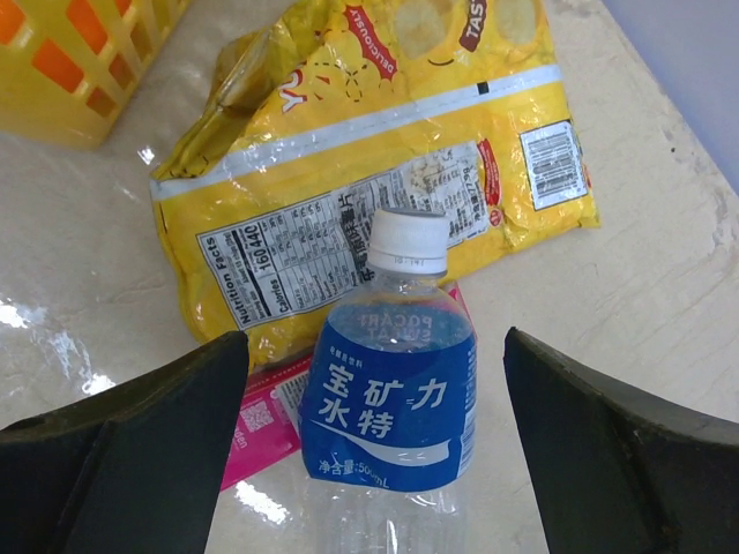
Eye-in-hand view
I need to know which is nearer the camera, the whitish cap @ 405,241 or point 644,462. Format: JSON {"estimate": "point 644,462"}
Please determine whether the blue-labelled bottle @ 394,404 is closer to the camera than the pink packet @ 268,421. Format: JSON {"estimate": true}
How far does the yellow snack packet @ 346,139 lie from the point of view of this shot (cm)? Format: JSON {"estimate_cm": 20}
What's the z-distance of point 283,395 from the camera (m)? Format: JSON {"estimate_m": 0.21}
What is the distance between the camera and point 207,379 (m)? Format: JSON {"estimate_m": 0.11}
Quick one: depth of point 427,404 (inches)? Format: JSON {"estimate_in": 7}
